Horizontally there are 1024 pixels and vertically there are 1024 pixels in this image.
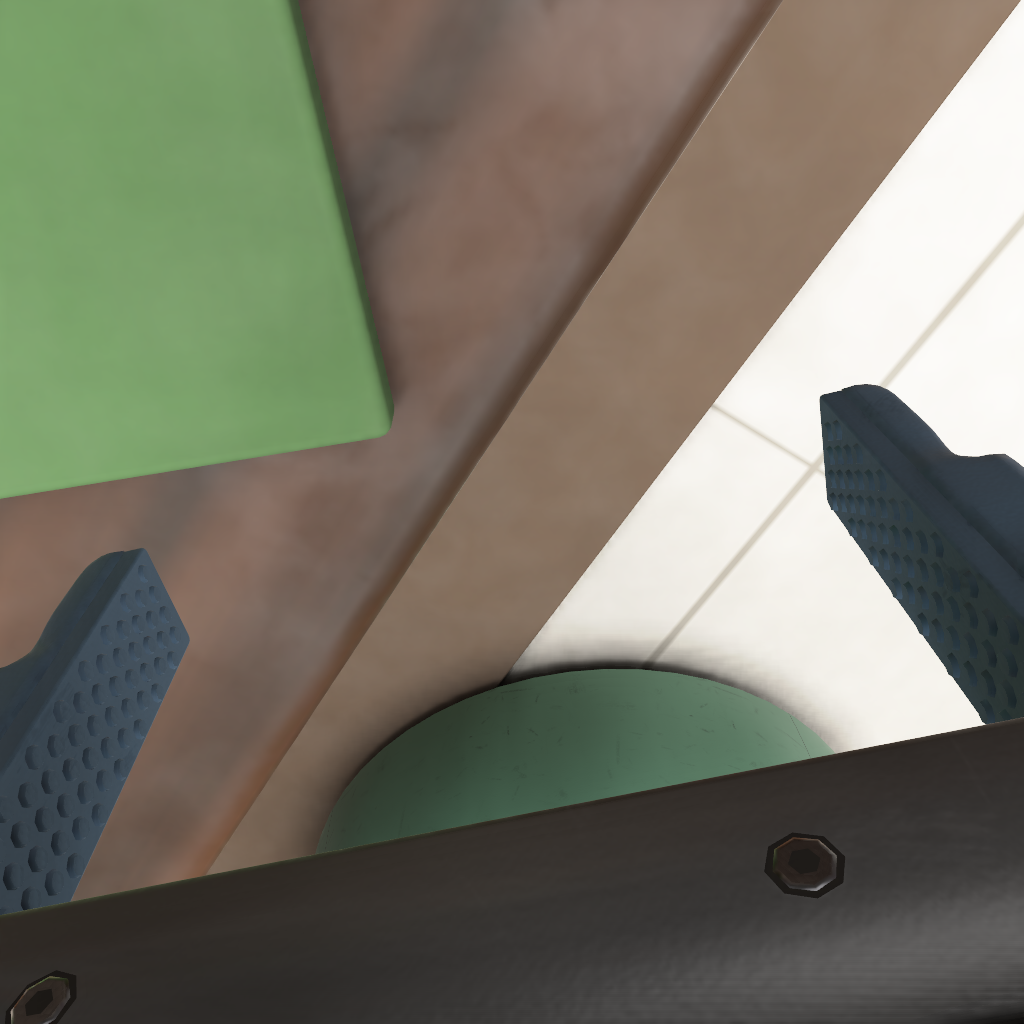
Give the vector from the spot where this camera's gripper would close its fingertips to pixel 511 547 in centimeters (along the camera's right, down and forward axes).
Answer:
(0.4, 2.6, 56.1)

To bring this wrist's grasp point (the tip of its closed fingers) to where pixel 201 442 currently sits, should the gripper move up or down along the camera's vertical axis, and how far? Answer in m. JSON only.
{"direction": "up", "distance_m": 0.020}

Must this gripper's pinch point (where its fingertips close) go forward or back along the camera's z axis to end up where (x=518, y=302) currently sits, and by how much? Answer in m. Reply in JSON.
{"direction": "forward", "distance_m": 0.093}

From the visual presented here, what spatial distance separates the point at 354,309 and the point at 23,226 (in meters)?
0.078

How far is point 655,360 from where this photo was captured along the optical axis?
2.116 feet

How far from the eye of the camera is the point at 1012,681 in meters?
0.095

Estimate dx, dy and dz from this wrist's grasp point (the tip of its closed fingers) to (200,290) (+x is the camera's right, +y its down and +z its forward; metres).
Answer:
(-0.071, -0.056, 0.070)

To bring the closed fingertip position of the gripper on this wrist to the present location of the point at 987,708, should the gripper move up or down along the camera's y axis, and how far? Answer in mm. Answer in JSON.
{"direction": "down", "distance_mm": 20}

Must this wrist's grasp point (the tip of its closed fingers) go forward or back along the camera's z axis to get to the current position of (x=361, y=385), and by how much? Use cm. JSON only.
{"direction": "forward", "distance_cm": 8.3}

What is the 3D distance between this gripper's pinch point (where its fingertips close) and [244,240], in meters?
0.110

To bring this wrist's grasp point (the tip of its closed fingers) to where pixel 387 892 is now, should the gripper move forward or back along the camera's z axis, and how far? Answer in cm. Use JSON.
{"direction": "back", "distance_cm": 9.0}

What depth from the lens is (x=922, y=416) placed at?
0.681 metres

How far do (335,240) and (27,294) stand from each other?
0.076 meters

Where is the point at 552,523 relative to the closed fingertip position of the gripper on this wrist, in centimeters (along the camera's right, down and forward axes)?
(3.5, 0.7, 55.2)

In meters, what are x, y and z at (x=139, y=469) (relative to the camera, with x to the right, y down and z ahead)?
(-0.099, -0.011, 0.245)

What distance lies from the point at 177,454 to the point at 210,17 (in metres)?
0.105

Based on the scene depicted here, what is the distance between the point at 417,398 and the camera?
25.7 centimetres

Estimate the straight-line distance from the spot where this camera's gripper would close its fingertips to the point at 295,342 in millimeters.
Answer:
102

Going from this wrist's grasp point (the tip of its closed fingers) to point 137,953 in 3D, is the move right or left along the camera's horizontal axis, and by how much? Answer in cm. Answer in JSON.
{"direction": "left", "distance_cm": 2.1}

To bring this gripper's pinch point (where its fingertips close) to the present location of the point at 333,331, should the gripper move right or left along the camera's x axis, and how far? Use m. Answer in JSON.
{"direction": "left", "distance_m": 0.040}
